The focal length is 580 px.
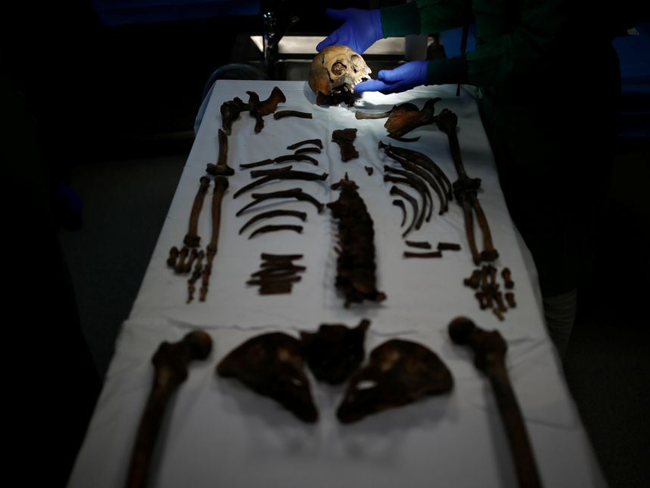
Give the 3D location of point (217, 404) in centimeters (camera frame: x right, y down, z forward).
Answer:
(-42, 62, 224)

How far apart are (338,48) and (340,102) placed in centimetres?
38

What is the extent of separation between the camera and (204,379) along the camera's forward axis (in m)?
2.33

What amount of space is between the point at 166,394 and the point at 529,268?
5.96 ft

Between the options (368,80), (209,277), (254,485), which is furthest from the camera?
(368,80)

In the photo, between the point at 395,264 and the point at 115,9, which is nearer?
the point at 395,264

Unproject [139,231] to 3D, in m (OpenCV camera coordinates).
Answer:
(-1.74, -0.12, 5.46)

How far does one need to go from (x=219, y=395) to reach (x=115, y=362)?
0.48 meters

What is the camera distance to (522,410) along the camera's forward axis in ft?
7.11

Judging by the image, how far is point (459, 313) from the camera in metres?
2.57

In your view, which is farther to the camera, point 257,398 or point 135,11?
point 135,11

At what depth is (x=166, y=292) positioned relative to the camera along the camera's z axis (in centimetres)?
271

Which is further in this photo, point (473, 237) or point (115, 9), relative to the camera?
point (115, 9)

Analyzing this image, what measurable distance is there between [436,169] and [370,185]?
0.42 metres

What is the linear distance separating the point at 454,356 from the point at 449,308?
28cm

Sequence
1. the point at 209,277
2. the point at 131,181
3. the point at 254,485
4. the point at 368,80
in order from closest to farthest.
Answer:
1. the point at 254,485
2. the point at 209,277
3. the point at 368,80
4. the point at 131,181

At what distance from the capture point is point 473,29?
4.49m

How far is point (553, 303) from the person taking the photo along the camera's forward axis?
3.44m

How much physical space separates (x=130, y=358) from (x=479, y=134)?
2.64 meters

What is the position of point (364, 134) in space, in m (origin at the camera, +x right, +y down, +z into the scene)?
(0.27, -0.75, 3.93)

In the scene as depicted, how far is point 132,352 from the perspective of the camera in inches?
95.8

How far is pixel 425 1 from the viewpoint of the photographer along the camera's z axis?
161 inches

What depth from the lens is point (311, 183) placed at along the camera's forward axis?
3.48 meters
